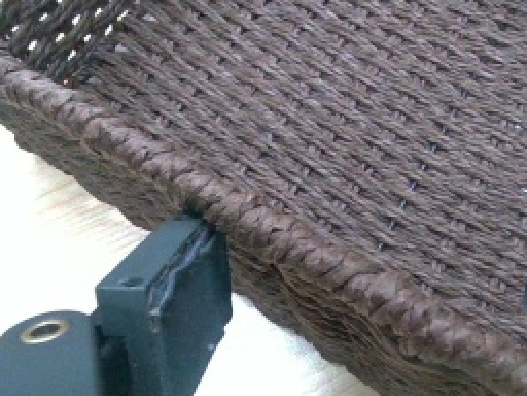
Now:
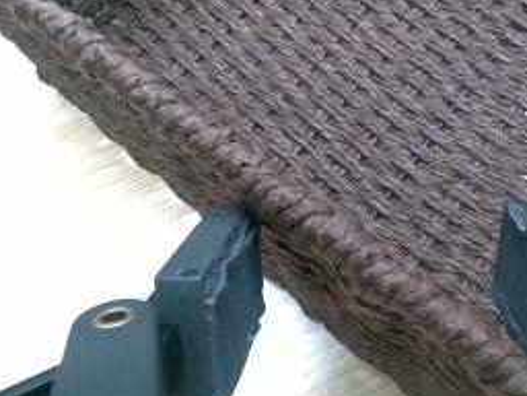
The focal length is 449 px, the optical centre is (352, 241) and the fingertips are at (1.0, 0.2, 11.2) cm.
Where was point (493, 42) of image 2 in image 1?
[473, 60]
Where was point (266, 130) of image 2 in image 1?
[260, 174]
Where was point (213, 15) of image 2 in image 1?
[191, 63]
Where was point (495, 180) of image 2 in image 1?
[496, 197]
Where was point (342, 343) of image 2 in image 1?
[340, 365]
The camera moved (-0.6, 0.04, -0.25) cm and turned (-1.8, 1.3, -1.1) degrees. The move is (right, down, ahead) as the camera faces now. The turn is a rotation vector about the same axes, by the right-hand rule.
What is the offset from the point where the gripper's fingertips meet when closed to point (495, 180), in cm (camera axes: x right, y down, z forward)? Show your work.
In image 1: (496, 197)
Lens distortion: small
With the camera's turn undone = (496, 197) rotated by (1.8, -1.3, 1.1) degrees = (486, 186)
Parallax in x = 486 - 495 = -9 px, too small to triangulate
Depth ≈ 20.1 cm
Right of the camera = (x - centre x) * depth / focal length = (495 - 352) * 20.1 / 449 = 6.4 cm
Down from the camera = (y - centre y) * depth / focal length = (180 - 241) * 20.1 / 449 = -2.7 cm
From the fingertips = (right, down, depth) - fingertips = (6.4, -2.7, 20.1) - (1.0, 0.2, 11.2) = (5.4, -2.9, 8.9) cm
Between the fingers? no
